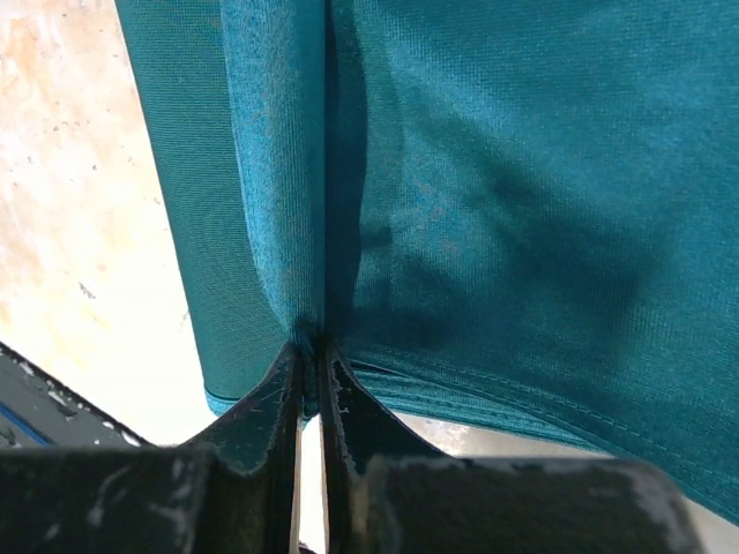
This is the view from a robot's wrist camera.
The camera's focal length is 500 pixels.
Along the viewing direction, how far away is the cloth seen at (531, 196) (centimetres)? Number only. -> 11.1
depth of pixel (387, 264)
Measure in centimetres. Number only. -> 13.4
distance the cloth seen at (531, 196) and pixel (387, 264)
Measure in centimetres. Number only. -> 4.1
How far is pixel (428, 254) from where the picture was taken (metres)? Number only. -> 0.128
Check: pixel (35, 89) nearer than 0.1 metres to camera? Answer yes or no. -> no
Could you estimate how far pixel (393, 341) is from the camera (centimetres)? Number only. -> 14.3
